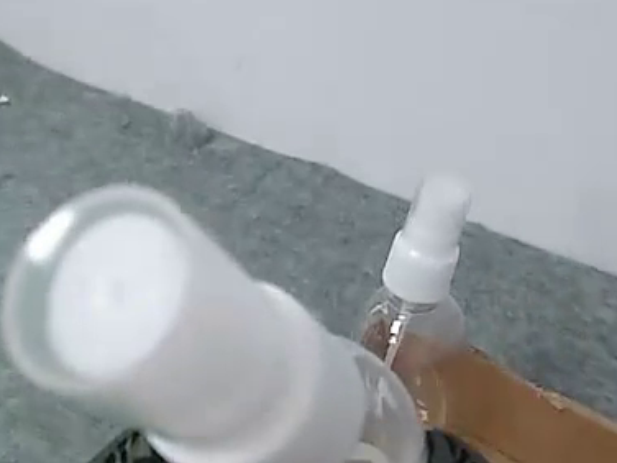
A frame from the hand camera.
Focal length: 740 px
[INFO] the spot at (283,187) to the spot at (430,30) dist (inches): 5.6
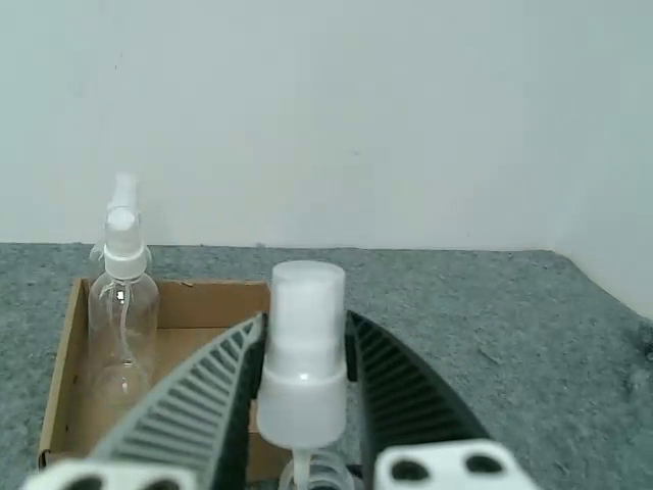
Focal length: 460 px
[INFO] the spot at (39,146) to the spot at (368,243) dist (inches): 17.2
